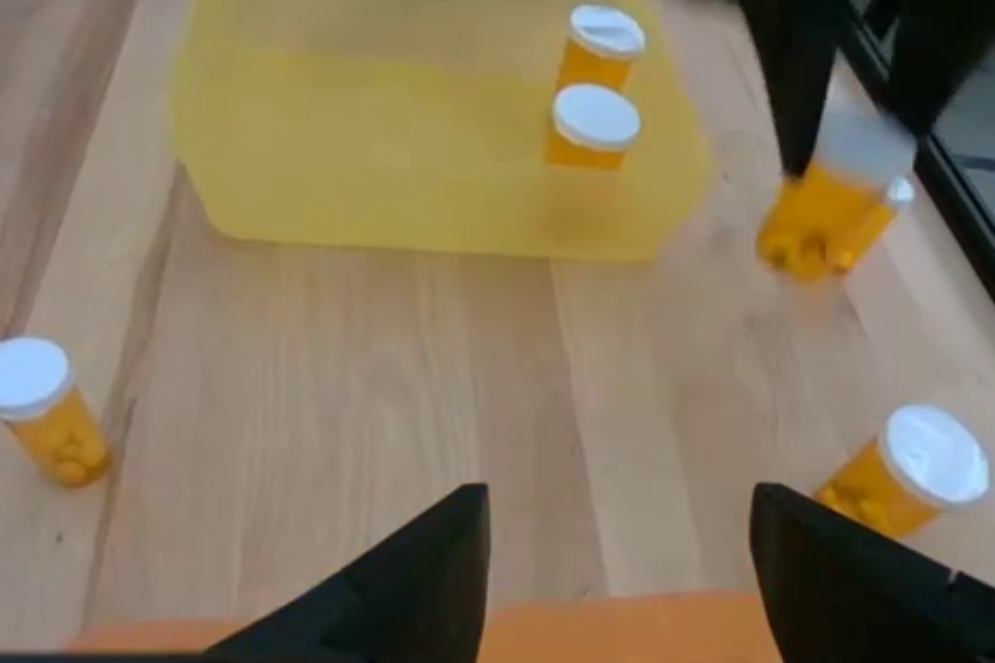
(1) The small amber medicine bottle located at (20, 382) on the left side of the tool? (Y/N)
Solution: Y.
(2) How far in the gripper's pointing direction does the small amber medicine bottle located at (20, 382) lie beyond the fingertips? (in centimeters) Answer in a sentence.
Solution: Along where the gripper points, the separation between its tips and the small amber medicine bottle located at (20, 382) is 10.5cm.
